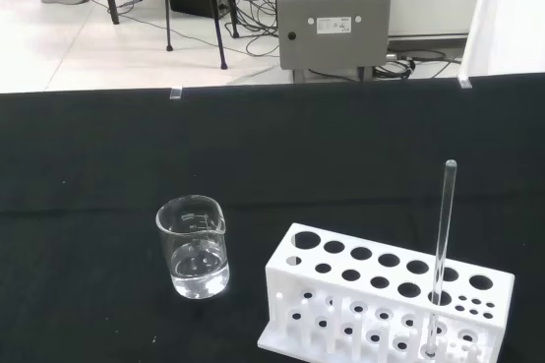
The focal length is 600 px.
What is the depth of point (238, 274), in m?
0.698
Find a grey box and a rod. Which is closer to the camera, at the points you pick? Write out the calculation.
Grey box: at (316, 19), depth ~ 243.5 cm
Rod: at (451, 164), depth ~ 42.9 cm
Compare the depths: 42.9 < 243.5
Closer: rod
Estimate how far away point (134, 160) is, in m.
0.879
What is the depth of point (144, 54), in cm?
286.7
